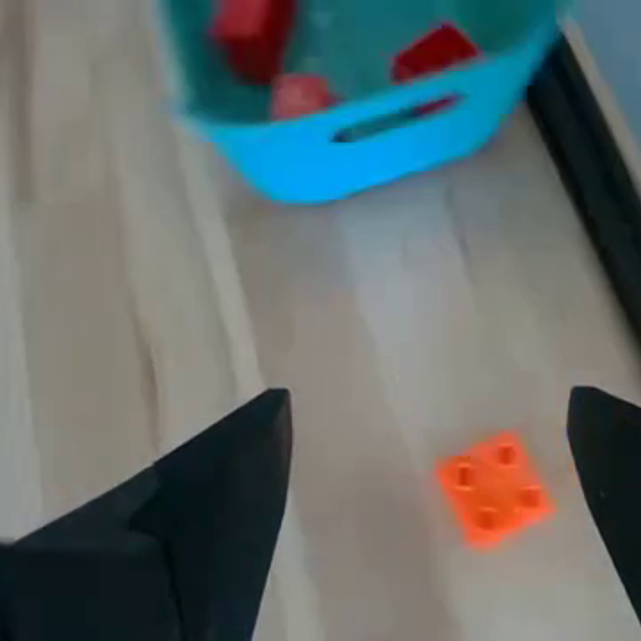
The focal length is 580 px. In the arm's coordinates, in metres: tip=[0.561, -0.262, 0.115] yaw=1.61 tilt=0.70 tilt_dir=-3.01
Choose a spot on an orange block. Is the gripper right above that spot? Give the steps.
Orange block: at (488, 478)
Going straight down, the gripper lands at: (434, 468)
Gap right in the image ≈ 0.019 m
Gap up in the image ≈ -0.005 m
Image right, in the arm's axes = (cos(yaw), sin(yaw)) = (cos(1.61), sin(1.61)) = (-0.039, 0.999)
Image up, in the arm's axes = (-sin(yaw), cos(yaw)) = (-0.999, -0.039)
Move = gap right * image right + gap up * image up = 0.019 * (-0.039, 0.999) + (-0.005) * (-0.999, -0.039) = (0.004, 0.019) m
Goal = tip + move = (0.561, -0.262) + (0.004, 0.019) = (0.565, -0.243) m
Length of the move = sqrt(0.004^2 + 0.019^2) = 0.019 m
Lined up (within 0.02 m)? 0.019 < 0.02, so yes
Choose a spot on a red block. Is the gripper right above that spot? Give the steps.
Red block: at (251, 27)
Going straight down, the gripper lands at: (434, 468)
Gap right in the image ≈ -0.074 m
Gap up in the image ≈ 0.185 m
Image right, in the arm's axes = (cos(yaw), sin(yaw)) = (cos(1.61), sin(1.61)) = (-0.039, 0.999)
Image up, in the arm's axes = (-sin(yaw), cos(yaw)) = (-0.999, -0.039)
Move = gap right * image right + gap up * image up = -0.074 * (-0.039, 0.999) + 0.185 * (-0.999, -0.039) = (-0.182, -0.081) m
Goal = tip + move = (0.561, -0.262) + (-0.182, -0.081) = (0.379, -0.343) m
Length of the move = sqrt((-0.182)^2 + (-0.081)^2) = 0.199 m
Lined up (within 0.02 m)? 0.199 >= 0.02, so no
